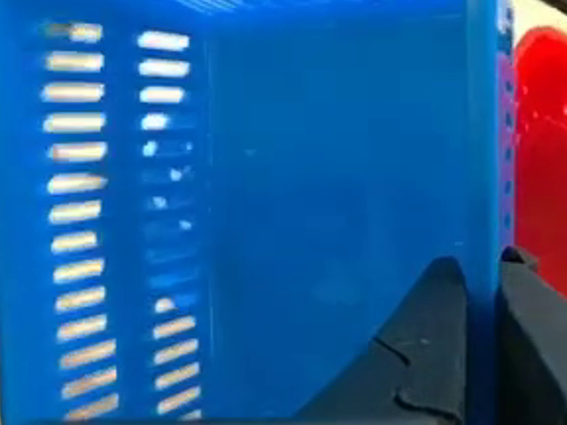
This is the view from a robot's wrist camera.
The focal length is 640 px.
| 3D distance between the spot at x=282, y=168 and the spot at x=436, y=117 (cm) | 5 |
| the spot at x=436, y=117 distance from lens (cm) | 16 |
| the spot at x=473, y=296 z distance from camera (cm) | 9 |
